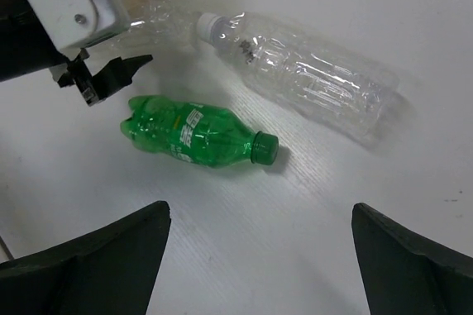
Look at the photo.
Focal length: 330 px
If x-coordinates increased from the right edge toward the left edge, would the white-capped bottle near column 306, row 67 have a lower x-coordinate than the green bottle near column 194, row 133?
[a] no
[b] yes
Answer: [b] yes
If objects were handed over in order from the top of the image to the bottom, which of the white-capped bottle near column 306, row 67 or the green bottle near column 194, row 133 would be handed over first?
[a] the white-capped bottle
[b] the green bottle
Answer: [a] the white-capped bottle
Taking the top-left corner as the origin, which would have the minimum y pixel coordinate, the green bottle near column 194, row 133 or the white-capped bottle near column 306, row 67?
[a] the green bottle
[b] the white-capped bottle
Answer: [b] the white-capped bottle
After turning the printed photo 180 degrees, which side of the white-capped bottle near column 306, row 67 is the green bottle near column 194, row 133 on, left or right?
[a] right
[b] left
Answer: [a] right
